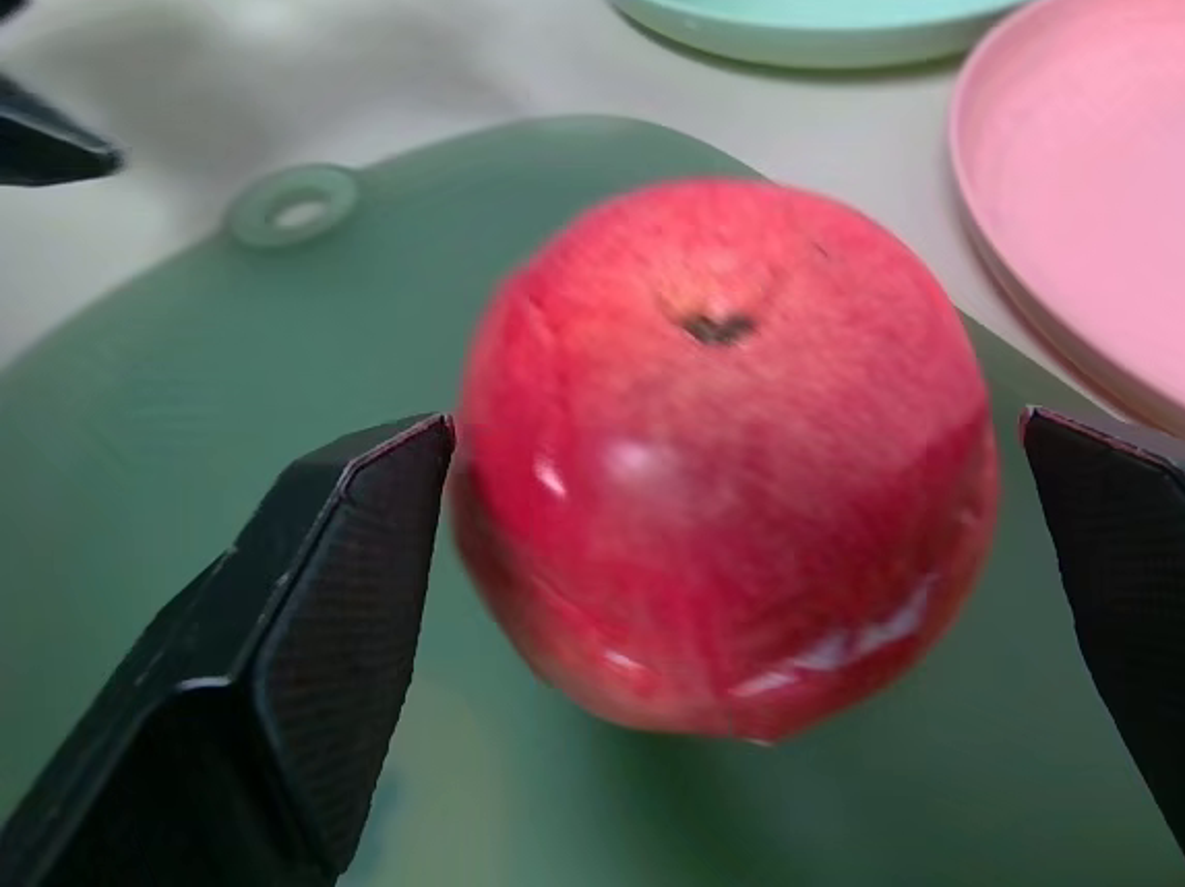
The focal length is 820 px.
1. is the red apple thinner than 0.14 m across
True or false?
True.
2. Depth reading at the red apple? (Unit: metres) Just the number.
0.077
